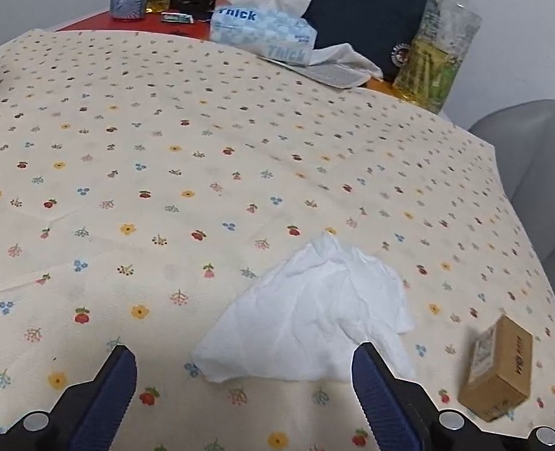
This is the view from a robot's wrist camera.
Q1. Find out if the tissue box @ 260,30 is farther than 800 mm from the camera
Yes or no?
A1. no

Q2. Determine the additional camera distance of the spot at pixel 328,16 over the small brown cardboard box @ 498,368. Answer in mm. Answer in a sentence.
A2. Seen from the camera, the spot at pixel 328,16 lies further off than the small brown cardboard box @ 498,368 by about 366 mm.

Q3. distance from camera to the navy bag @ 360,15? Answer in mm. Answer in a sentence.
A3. The image puts the navy bag @ 360,15 at a depth of 498 mm.

